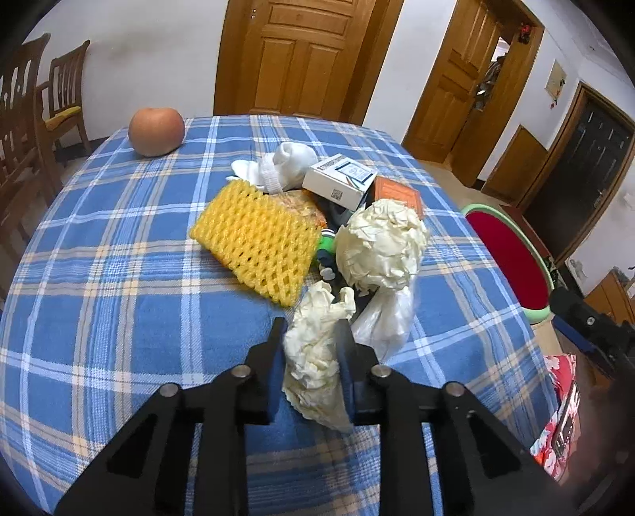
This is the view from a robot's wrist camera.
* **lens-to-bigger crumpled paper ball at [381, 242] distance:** 121 mm
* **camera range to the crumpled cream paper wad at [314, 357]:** 104 mm
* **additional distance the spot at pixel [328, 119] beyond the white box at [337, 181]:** 1410 mm
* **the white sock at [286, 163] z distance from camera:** 194 mm
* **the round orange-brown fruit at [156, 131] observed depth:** 210 mm
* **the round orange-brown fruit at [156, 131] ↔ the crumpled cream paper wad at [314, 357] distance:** 289 mm
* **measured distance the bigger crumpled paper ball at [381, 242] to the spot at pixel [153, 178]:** 242 mm
